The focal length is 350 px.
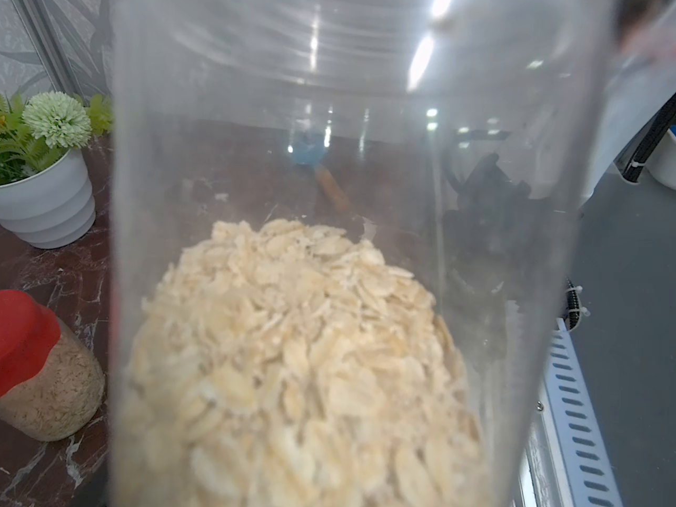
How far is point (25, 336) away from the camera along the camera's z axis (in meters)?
0.231

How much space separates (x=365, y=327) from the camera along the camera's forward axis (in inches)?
2.67

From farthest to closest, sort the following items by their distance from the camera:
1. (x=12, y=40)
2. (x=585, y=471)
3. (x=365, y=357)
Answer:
1. (x=12, y=40)
2. (x=585, y=471)
3. (x=365, y=357)

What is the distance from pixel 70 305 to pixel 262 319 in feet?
1.452

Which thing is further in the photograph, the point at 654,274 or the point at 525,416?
the point at 654,274

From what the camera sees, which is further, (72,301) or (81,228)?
(81,228)

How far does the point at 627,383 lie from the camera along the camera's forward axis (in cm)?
40.9

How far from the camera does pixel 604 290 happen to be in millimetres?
478

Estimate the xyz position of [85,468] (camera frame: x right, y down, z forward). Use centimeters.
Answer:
(-22.5, 17.8, 29.9)

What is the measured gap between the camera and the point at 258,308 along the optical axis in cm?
6.6

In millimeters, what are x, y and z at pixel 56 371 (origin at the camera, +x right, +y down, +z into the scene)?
(-222, 87, 259)

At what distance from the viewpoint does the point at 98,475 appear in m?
0.068

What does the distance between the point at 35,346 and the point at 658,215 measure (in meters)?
0.765

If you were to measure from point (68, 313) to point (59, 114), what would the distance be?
21.1 cm

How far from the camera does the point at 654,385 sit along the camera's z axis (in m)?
0.411

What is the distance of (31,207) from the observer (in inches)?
14.33

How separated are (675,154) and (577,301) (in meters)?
0.304

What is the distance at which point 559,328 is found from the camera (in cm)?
43.9

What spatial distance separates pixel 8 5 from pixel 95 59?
14.1cm

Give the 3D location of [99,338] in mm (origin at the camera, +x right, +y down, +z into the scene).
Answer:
(-265, 88, 368)

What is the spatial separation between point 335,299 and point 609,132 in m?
0.319

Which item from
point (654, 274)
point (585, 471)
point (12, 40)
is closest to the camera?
point (585, 471)

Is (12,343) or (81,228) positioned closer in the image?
(12,343)
